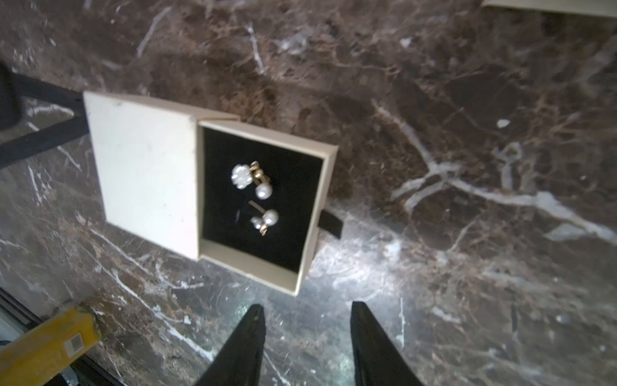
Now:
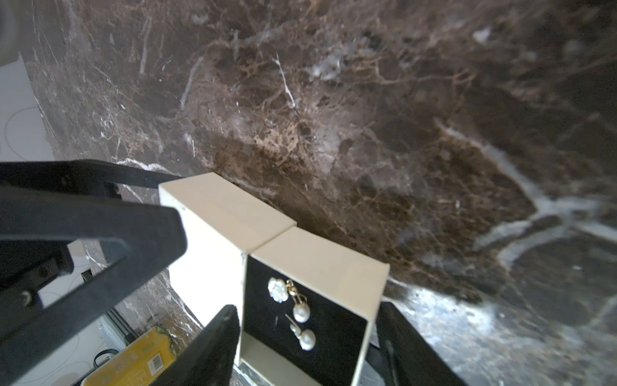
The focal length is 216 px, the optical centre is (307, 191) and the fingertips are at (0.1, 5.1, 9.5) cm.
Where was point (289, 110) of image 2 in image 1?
[257, 75]
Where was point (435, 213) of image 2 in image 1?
[367, 173]
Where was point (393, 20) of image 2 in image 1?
[349, 16]
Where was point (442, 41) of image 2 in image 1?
[381, 41]
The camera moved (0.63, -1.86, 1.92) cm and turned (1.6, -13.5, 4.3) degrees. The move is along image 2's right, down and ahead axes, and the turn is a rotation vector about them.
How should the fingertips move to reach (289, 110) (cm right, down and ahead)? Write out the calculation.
In image 1: (257, 75)
Lens distortion: small, but non-square pixels can throw off triangulation
Depth ≈ 11.3 cm
Right of the camera ≈ -1.0 cm
Down from the camera ≈ -4.0 cm
Offset = (right, down, depth) - fingertips = (-1.0, -4.0, 11.3) - (0.1, 5.1, 9.5) = (-1.1, -9.1, 1.8) cm
Between the fingers? no
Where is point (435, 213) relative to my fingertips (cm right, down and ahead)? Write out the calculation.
In image 1: (367, 173)
Lens distortion: small
With the camera's turn undone = (367, 173) rotated by (-1.6, 13.5, -4.3) degrees = (425, 171)
Shift in y = 171 - 213 = -42 px
Pixels from centre = 171 - 191 = -20 px
Depth = (focal length · move down - pixels from centre · move ahead) / shift = (216 · (-1.86) - (-20) · 1.92) / (-42) = (-401.76 - (-38.4)) / (-42) = -363.36 / (-42) = 8.7 cm
Right of the camera = (x - centre x) · depth / focal length = (435 - 307) · 8.7 / 216 = 5.2 cm
Down from the camera = (y - centre y) · depth / focal length = (213 - 191) · 8.7 / 216 = 0.9 cm
Offset = (right, down, depth) - fingertips = (5.2, 0.9, 8.7) - (0.1, 5.1, 9.5) = (5.1, -4.2, -0.8) cm
Between the fingers? no
